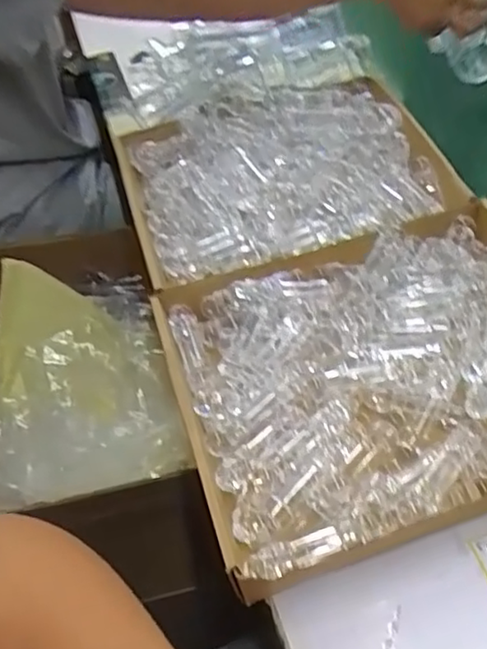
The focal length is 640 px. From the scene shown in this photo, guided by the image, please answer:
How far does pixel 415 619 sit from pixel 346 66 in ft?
2.278

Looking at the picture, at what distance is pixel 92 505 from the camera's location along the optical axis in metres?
0.642

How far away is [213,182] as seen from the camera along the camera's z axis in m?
0.691

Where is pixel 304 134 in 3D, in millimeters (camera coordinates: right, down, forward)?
(70, -189, 699)

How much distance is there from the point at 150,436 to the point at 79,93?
66.4cm

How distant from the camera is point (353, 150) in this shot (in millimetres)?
700

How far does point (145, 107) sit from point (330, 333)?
0.453m

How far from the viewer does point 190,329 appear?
57.3 cm

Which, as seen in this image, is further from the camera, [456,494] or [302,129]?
[302,129]

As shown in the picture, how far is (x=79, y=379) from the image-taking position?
2.904ft

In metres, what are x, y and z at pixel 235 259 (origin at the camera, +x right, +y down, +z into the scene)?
(-0.002, -0.053, 0.598)

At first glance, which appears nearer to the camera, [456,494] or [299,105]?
[456,494]

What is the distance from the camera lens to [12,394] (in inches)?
33.94

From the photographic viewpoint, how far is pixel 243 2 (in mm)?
775

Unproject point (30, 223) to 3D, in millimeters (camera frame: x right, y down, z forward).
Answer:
(-288, -130, 994)

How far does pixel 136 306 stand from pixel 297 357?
0.441m

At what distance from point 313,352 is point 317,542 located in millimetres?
157

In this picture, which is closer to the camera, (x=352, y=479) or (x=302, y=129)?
(x=352, y=479)

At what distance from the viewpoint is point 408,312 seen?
0.519 m

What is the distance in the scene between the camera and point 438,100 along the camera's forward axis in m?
0.866

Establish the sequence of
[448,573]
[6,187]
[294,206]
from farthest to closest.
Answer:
[6,187], [294,206], [448,573]

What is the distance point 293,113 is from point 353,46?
0.217m

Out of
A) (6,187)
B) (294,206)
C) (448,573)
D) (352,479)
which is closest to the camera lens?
(448,573)
